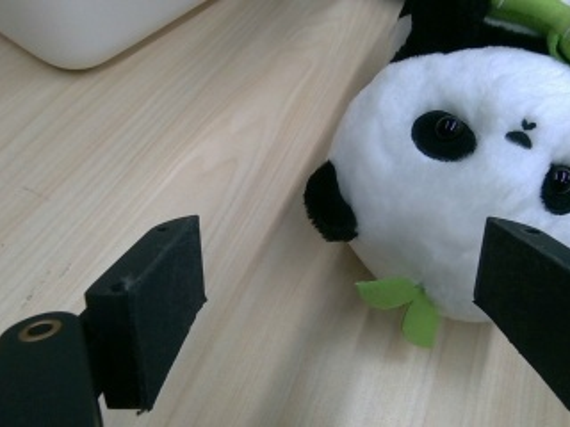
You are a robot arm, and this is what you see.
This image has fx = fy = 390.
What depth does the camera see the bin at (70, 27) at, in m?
Approximately 0.252 m

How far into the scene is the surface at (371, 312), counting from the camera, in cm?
Approximately 21.2 cm

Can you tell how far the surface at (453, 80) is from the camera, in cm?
Approximately 15.6 cm

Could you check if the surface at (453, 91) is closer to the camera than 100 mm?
No

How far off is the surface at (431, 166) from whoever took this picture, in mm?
Approximately 148 mm

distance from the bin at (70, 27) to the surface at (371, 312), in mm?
Approximately 256 mm

